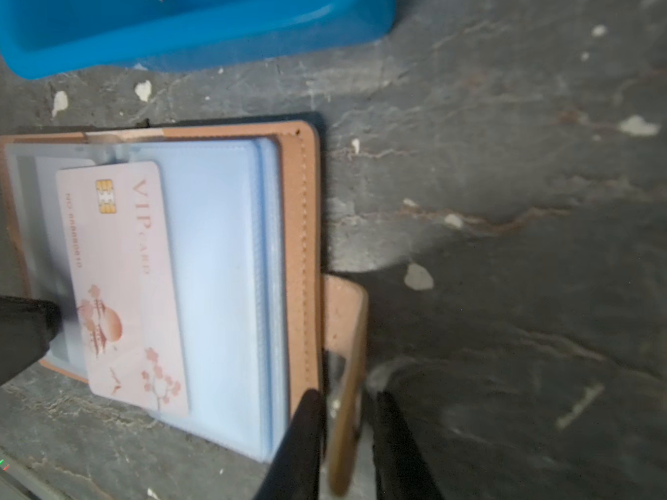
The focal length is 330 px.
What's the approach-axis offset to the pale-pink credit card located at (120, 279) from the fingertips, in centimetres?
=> 3.4 centimetres.
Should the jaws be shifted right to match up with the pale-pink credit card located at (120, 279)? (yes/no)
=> No.
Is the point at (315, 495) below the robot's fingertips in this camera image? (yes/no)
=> Yes.
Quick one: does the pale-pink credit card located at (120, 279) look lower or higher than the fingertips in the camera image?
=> Higher.
